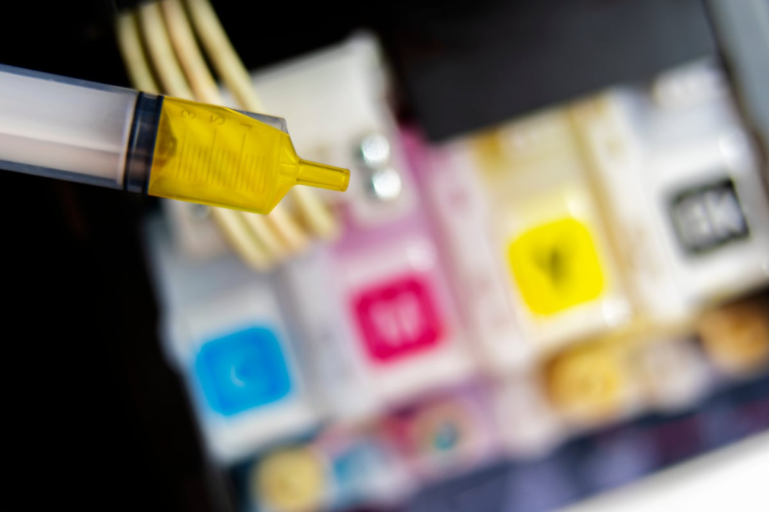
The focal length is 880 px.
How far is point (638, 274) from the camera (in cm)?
17.7
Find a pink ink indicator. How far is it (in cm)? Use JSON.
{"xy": [397, 319], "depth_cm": 17.7}
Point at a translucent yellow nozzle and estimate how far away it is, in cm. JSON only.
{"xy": [228, 160], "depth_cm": 12.4}
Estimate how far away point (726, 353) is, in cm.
19.0
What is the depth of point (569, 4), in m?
0.166
